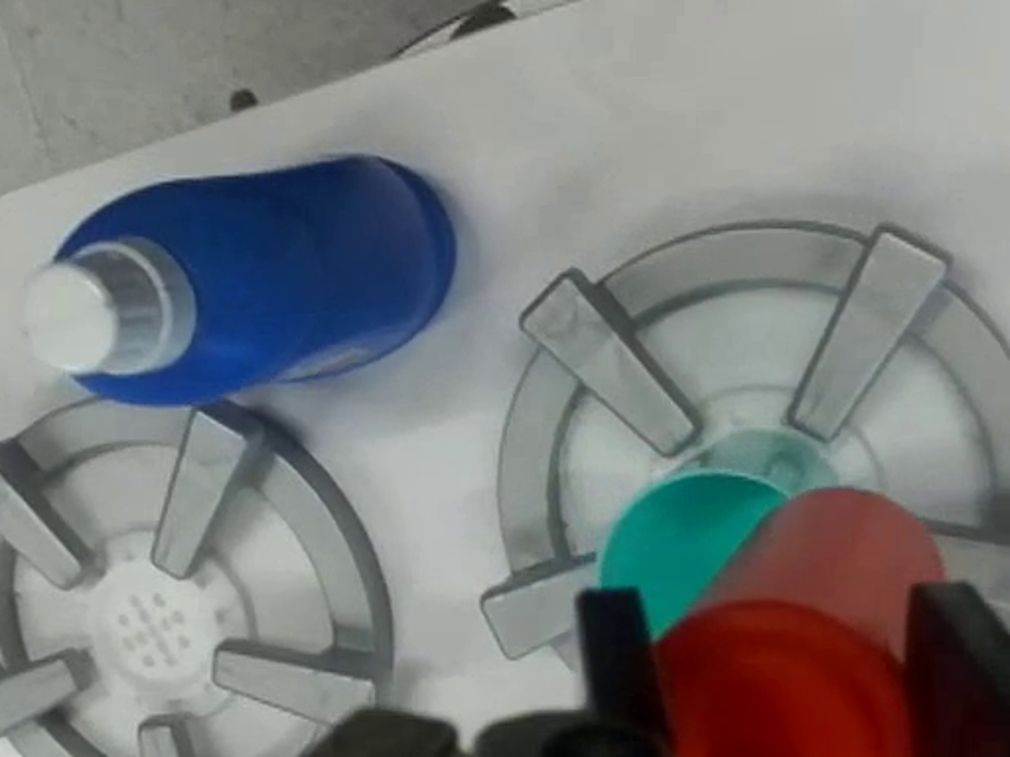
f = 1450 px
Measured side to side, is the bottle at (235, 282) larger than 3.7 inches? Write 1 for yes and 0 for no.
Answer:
0
